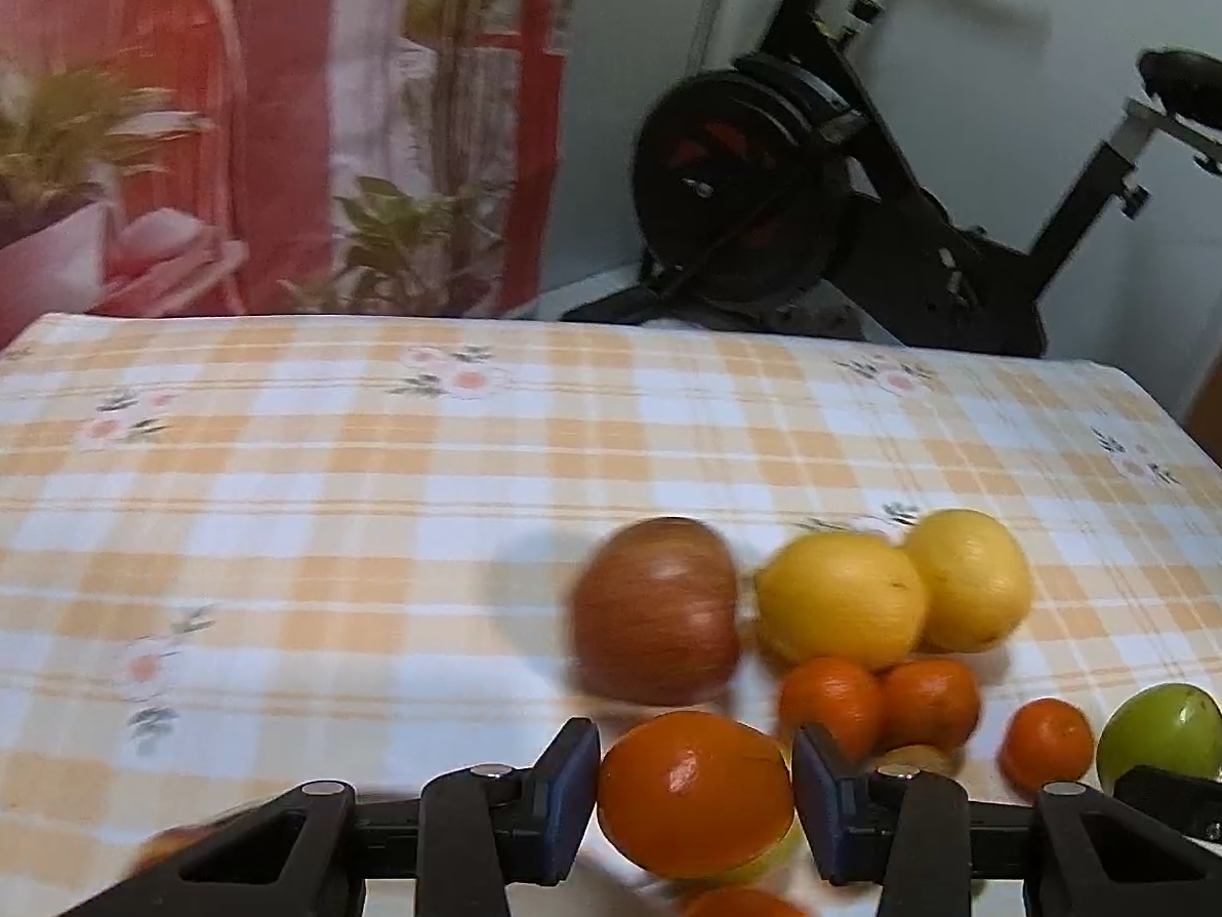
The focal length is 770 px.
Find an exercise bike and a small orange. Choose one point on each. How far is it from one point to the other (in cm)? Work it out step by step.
Exercise bike: at (750, 210), depth ≈ 127.5 cm
Small orange: at (694, 794), depth ≈ 14.2 cm
Offset in the image plane ≈ 67.4 cm
Depth offset = 127.5 − 14.2 = 113.3 cm
Distance = √(offset in the image plane² + depth offset²) = √(67.4² + 113.3²) = 131.8 cm
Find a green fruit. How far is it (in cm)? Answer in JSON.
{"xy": [1172, 724], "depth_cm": 20.8}
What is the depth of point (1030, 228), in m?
1.23
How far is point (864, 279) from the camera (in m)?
1.26
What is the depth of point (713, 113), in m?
1.22
